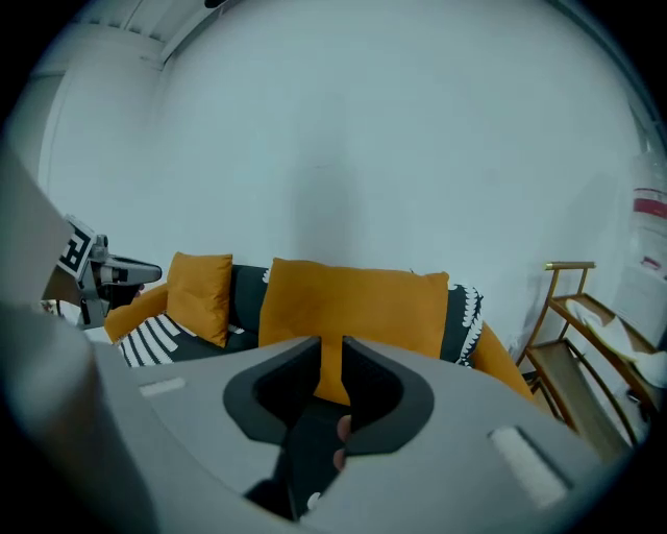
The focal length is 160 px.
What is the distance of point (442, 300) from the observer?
0.336m

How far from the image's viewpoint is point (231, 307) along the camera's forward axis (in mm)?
620

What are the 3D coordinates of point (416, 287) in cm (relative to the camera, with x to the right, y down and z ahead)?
(19.6, 6.0, 34.7)

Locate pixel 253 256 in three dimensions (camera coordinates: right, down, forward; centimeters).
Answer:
(-33.5, -2.5, 61.5)

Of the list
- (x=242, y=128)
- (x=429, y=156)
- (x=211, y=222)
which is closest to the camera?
(x=429, y=156)

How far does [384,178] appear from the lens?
41.1 centimetres

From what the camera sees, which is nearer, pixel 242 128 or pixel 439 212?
pixel 439 212

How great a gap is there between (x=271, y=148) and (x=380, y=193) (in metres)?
0.414

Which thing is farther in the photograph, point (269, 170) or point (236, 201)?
point (236, 201)

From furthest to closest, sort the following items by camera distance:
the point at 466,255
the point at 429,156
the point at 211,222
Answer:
the point at 211,222 → the point at 466,255 → the point at 429,156

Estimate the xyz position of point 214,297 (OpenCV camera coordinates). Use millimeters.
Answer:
(-488, 146, 543)

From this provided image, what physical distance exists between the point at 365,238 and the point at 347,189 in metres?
0.159

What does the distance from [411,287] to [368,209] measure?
25.4cm

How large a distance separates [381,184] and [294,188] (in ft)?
0.924

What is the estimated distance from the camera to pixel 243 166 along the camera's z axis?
1.688 feet

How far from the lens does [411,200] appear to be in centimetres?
40.9

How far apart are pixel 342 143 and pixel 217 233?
66.3 cm

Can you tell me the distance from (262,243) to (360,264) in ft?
1.264

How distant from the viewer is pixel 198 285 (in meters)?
0.540

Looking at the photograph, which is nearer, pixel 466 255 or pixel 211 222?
pixel 466 255

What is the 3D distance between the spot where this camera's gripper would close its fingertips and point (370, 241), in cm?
40.7

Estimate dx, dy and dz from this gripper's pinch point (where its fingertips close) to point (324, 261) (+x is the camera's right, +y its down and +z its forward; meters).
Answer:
(-0.025, -0.056, 0.430)

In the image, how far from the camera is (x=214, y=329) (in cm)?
52.1

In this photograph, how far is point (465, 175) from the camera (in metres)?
0.339

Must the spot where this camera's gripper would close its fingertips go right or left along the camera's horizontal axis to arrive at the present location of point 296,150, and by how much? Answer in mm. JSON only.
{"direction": "left", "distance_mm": 116}

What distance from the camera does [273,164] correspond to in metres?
0.483

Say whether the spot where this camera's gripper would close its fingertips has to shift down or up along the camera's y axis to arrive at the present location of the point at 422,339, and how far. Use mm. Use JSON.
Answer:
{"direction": "down", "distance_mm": 126}
